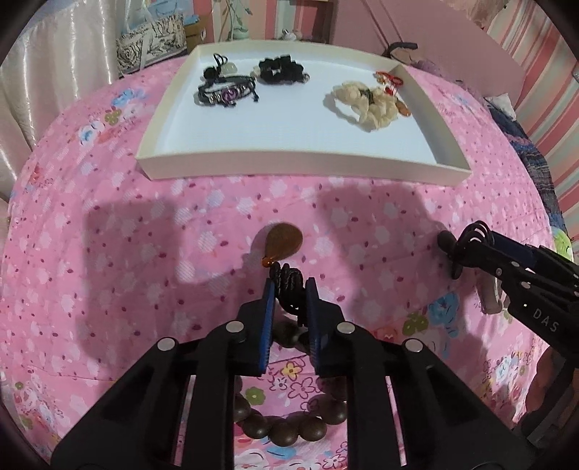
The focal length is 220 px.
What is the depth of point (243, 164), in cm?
16.7
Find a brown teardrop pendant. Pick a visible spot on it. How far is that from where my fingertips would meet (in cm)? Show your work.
Where the fingertips would meet: at (288, 289), depth ≈ 13.1 cm
Brown teardrop pendant: at (284, 242), depth ≈ 15.5 cm
Ahead = object depth − fingertip depth = 15.5 − 13.1 = 2.4 cm
Right of the fingertips ≈ -0.3 cm
Down from the fingertips ≈ -2.7 cm
Total distance = √(ahead² + right² + down²) = √(2.4² + (-0.3)² + (-2.7)²) = 3.6 cm
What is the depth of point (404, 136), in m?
0.225
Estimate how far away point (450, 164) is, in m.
0.208
